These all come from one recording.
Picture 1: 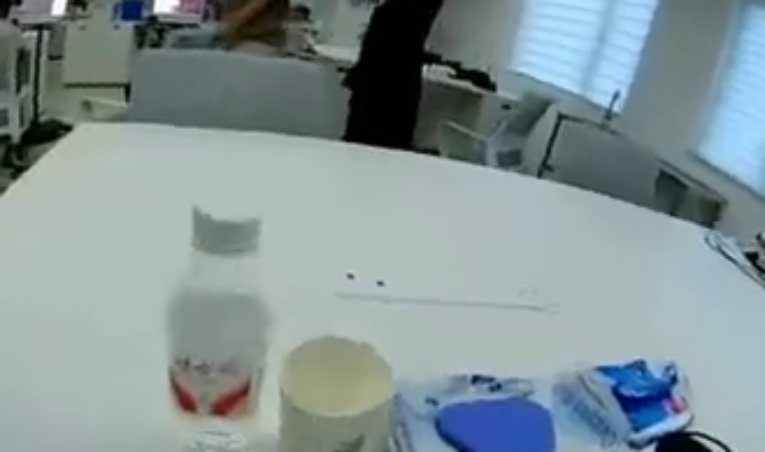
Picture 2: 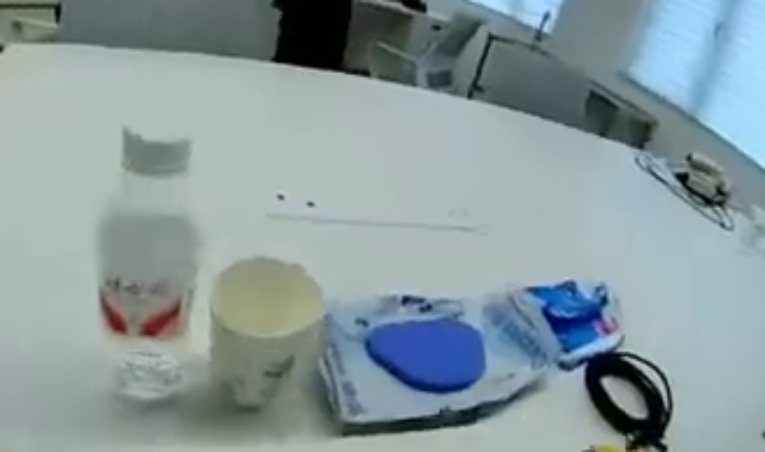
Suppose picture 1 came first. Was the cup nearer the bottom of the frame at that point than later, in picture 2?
yes
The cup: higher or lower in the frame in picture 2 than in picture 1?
higher
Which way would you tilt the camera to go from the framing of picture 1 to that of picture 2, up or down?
down
